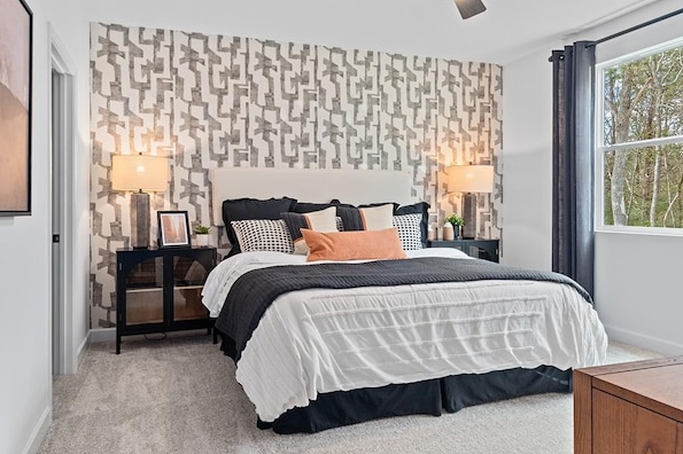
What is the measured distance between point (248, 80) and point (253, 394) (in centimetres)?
314

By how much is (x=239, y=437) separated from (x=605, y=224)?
11.8 feet

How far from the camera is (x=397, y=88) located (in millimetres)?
5194

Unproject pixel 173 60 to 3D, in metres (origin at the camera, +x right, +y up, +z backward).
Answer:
(-1.48, 1.47, -4.45)

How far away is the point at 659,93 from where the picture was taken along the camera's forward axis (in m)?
4.00

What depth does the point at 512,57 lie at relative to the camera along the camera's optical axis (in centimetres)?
528

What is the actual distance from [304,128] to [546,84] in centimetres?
238

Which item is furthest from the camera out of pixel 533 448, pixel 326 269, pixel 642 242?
pixel 642 242

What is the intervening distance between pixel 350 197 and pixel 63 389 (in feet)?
9.25

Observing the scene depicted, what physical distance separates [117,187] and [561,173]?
12.4ft

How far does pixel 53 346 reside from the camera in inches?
129

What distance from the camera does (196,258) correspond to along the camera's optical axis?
13.5 feet

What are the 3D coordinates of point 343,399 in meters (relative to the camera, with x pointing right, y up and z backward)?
(0.01, -0.85, -2.51)

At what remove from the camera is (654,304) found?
3.93 meters

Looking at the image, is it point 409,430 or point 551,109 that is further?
point 551,109

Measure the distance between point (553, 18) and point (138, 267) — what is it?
3.89m

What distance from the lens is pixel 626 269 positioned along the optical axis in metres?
4.16

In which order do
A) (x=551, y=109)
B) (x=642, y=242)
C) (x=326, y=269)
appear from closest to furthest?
(x=326, y=269)
(x=642, y=242)
(x=551, y=109)

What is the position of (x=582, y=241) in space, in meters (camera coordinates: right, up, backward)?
(2.06, -0.12, -4.37)

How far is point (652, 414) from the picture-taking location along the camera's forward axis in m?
0.92

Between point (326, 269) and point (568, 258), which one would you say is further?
point (568, 258)

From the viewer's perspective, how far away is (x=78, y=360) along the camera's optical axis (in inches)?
140

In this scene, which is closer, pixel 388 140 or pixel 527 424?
pixel 527 424
